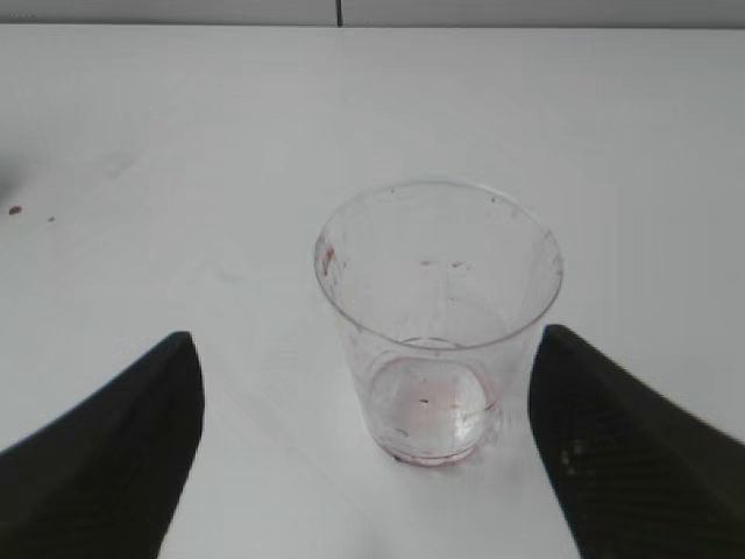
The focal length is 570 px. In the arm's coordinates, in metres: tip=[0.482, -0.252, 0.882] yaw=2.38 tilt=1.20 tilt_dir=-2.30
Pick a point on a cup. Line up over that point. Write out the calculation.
Cup: pixel (439, 315)
Going straight down, the gripper lands at: (389, 545)
Offset right in the image ≈ 0.026 m
Offset up in the image ≈ 0.093 m
Image right, in the arm's axes = (cos(yaw), sin(yaw)) = (cos(2.38), sin(2.38)) = (-0.724, 0.690)
Image up, in the arm's axes = (-sin(yaw), cos(yaw)) = (-0.690, -0.724)
Move = offset right * image right + offset up * image up = 0.026 * (-0.724, 0.690) + 0.093 * (-0.690, -0.724) = (-0.083, -0.049) m
Target = tip + move = (0.482, -0.252) + (-0.083, -0.049) = (0.399, -0.301) m
Length of the move = sqrt((-0.083)^2 + (-0.049)^2) = 0.096 m
Lined up before moving (within 0.02 m)? 0.096 >= 0.02, so no
